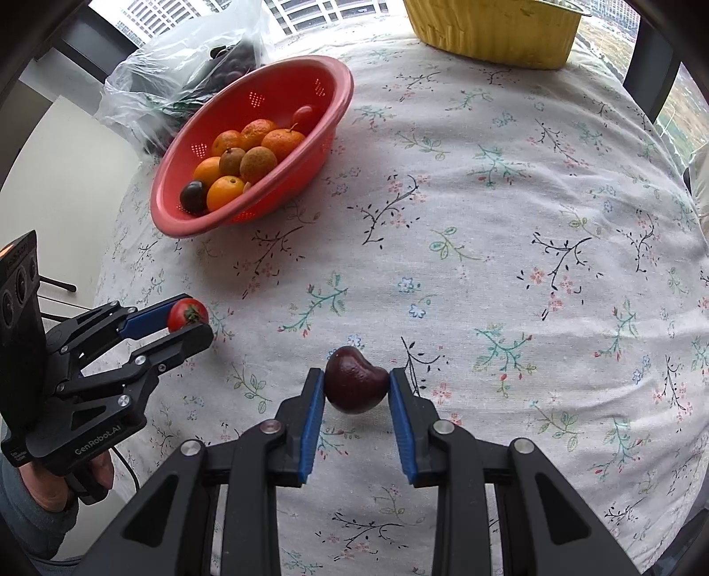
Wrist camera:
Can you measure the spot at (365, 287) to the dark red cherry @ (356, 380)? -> 6.7 cm
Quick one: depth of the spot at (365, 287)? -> 16.2 cm
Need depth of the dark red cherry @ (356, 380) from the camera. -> 11.0 cm
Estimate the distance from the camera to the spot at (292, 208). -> 19.3 cm
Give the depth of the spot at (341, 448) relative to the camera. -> 14.6 cm
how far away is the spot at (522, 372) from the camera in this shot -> 12.7 cm
